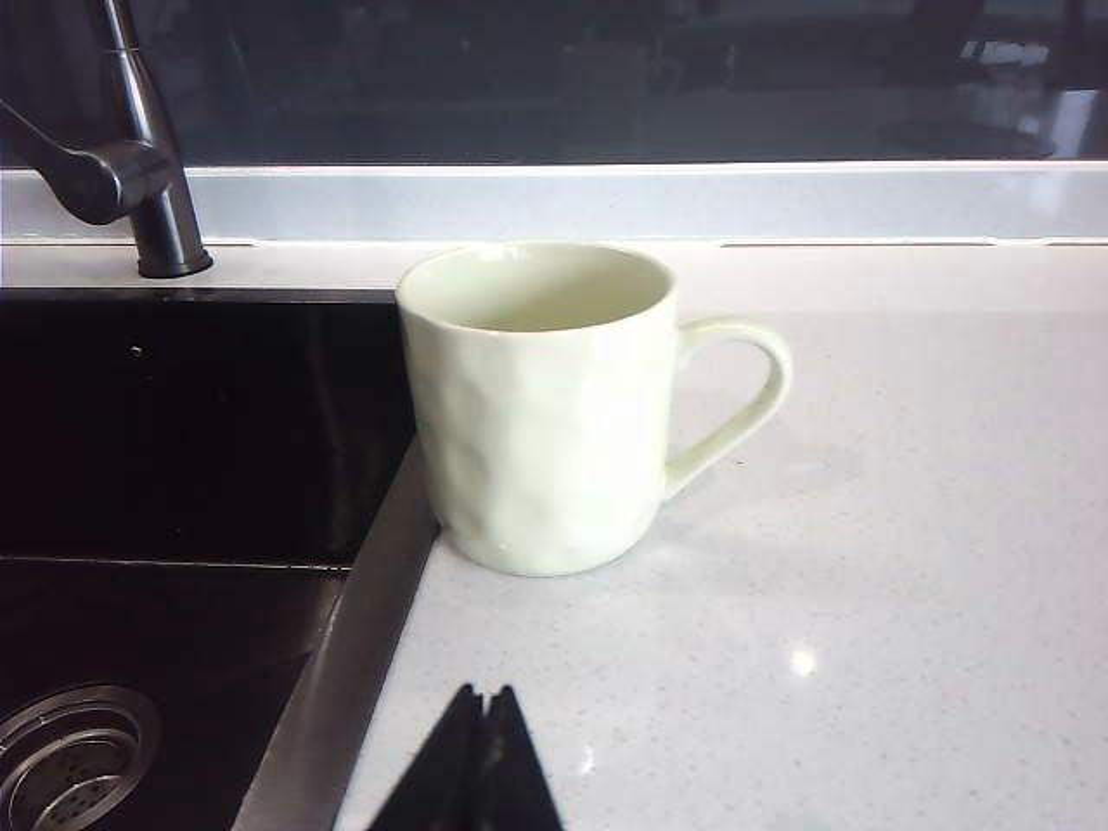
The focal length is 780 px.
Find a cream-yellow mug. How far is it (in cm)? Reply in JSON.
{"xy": [542, 407], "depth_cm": 23.1}
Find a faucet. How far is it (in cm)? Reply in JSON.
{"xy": [146, 165], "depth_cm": 50.2}
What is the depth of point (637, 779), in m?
0.199
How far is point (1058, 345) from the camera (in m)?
0.418
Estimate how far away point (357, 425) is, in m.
0.509
